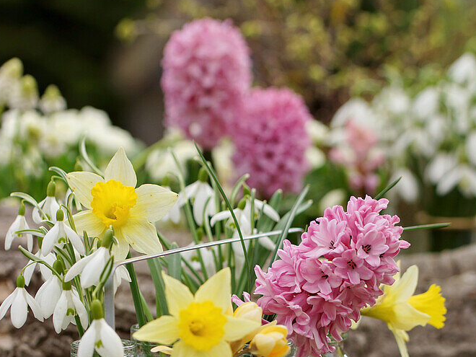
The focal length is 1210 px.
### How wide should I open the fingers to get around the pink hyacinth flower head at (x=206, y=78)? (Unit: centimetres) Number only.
7.1

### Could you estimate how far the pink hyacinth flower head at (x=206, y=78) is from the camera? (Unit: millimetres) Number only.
958

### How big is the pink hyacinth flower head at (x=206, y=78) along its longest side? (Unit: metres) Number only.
0.100

